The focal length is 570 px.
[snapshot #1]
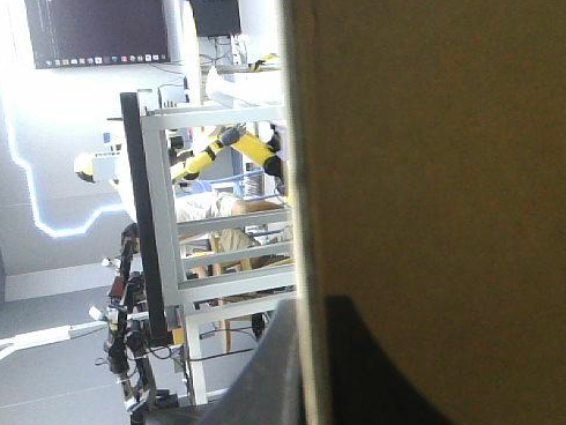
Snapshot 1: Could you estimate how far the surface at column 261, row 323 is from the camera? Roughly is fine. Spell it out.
two hundred fifty-nine centimetres
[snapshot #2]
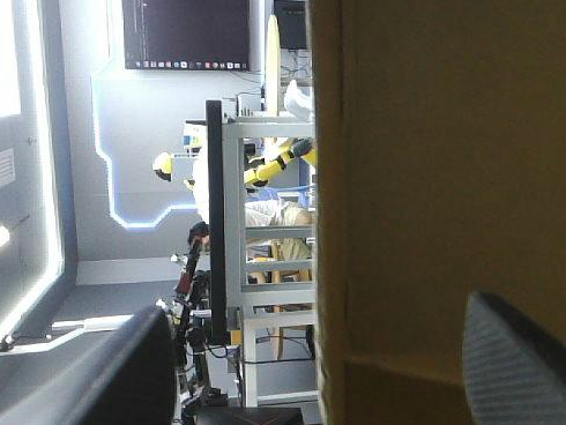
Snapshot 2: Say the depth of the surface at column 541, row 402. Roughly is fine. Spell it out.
eight centimetres
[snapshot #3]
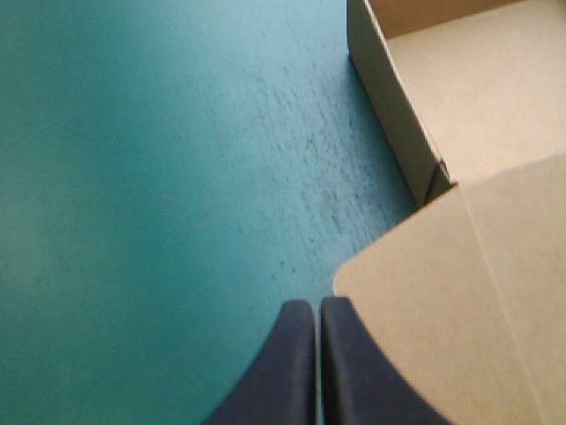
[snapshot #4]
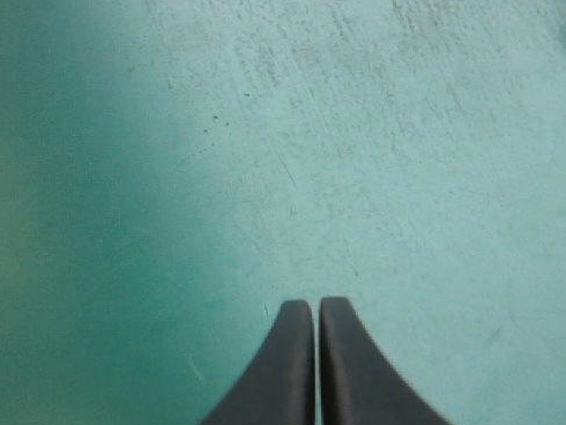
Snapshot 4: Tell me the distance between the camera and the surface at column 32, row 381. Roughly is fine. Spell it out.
thirty-six centimetres
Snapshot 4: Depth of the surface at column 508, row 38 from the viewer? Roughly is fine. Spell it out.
forty-four centimetres
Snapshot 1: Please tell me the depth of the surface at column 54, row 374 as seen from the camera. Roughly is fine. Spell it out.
four hundred twenty-six centimetres
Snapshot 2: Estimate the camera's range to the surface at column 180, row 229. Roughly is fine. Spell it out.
five hundred eighty-one centimetres
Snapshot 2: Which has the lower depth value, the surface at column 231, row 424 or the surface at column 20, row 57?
the surface at column 231, row 424
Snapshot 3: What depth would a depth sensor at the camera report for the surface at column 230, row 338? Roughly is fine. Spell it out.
forty-four centimetres
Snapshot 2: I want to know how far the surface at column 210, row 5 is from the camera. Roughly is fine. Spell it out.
five hundred twenty-one centimetres
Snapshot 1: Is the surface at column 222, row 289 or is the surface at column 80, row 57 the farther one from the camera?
the surface at column 80, row 57
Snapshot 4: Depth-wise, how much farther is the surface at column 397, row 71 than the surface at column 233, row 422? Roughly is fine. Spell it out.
thirty-six centimetres
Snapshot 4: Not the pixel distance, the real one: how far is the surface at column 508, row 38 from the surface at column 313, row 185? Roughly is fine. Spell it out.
twenty centimetres
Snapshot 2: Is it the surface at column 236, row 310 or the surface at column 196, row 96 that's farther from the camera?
the surface at column 196, row 96
